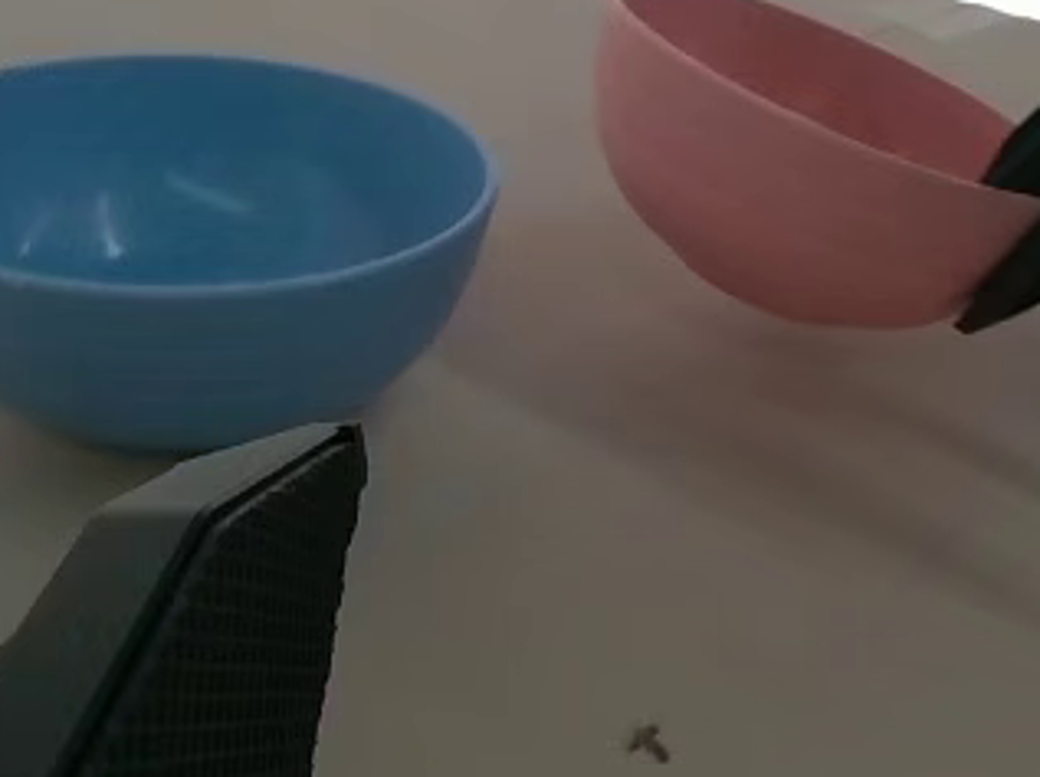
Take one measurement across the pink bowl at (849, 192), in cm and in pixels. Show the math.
Real size ≈ 11.7 cm
Endpoints: (595, 75), (1009, 266)
Apparent size = sqrt((1009 - 595)^2 + (266 - 75)^2) = 456 px
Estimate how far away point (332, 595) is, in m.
0.097
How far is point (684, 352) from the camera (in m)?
0.345
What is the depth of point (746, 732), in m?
0.230
